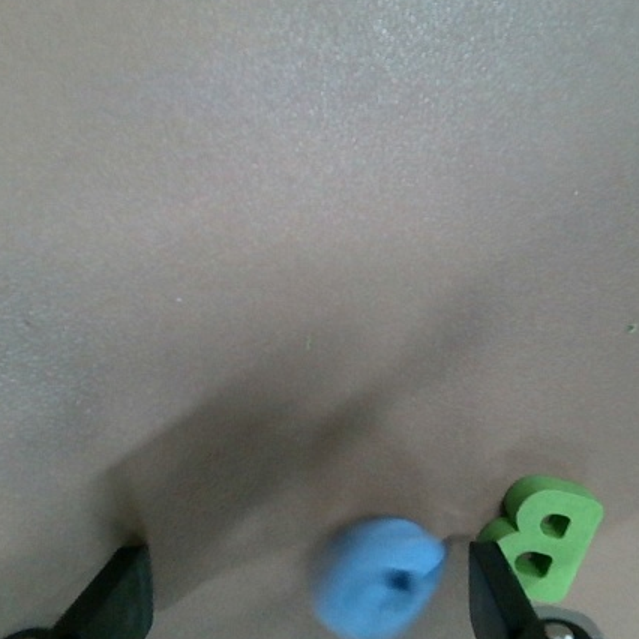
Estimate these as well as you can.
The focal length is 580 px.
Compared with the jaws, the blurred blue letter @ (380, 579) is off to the right.
